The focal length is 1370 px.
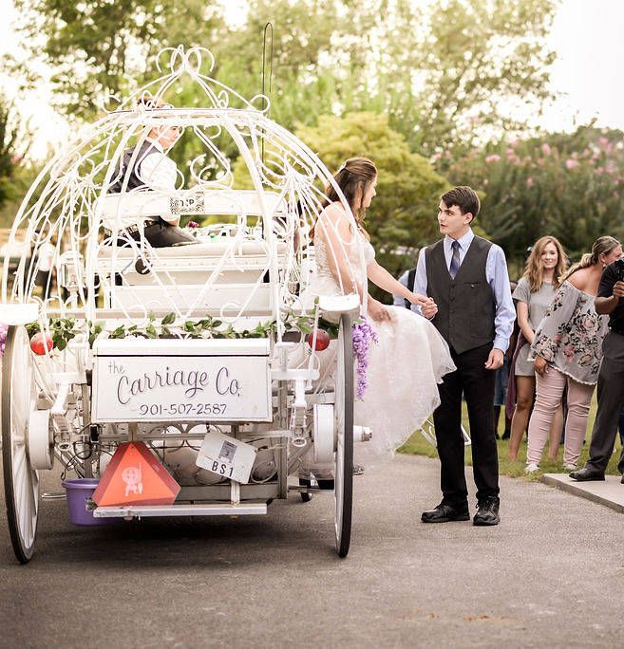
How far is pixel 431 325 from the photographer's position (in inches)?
339

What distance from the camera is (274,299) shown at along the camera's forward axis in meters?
7.81

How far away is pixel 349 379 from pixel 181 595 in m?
1.45

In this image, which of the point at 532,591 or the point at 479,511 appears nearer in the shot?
the point at 532,591

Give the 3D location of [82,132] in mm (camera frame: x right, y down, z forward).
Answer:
(-1358, -1136, 8086)

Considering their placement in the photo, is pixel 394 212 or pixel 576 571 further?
pixel 394 212

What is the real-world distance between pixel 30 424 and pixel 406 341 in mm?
2442

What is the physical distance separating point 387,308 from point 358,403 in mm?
634

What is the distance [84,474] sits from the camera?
25.6 feet

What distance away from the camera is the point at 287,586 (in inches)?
262

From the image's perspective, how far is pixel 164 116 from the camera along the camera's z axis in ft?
26.0

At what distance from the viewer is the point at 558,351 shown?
11.6 meters

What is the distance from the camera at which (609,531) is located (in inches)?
331

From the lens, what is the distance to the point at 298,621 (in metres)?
5.88

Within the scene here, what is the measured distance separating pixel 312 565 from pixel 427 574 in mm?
655

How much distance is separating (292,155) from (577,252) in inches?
1003

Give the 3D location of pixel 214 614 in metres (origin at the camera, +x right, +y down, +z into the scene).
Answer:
(-0.43, 1.28, 6.03)

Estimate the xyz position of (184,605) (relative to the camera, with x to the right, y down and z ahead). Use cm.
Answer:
(-58, 128, 622)

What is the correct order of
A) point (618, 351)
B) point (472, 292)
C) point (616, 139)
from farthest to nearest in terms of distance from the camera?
point (616, 139), point (618, 351), point (472, 292)

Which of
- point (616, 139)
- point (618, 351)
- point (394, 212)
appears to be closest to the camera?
point (618, 351)

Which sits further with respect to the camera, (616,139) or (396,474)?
(616,139)

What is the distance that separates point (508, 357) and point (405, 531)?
6.59 metres

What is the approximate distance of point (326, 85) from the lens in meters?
39.6
